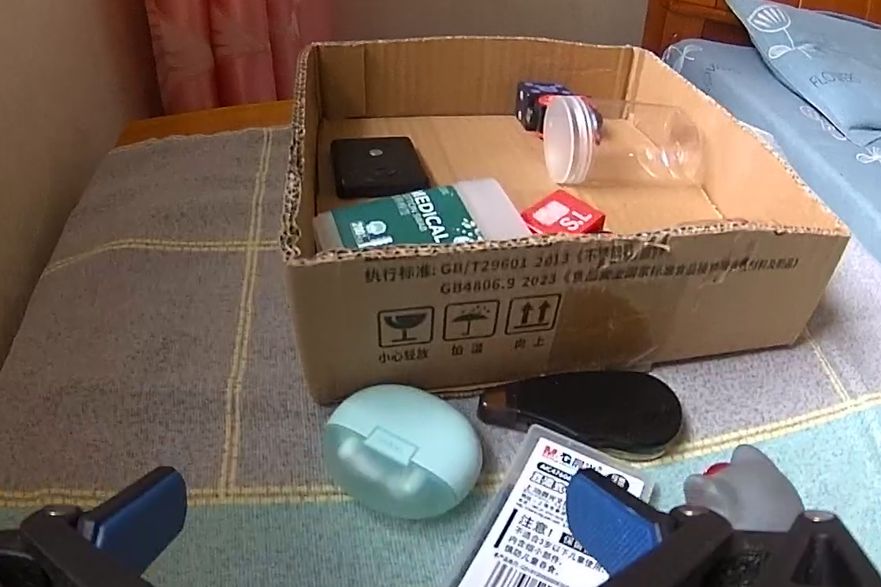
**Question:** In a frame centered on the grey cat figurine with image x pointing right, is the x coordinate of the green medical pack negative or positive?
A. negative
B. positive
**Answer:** A

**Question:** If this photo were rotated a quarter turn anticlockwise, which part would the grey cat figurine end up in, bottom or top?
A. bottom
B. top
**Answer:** B

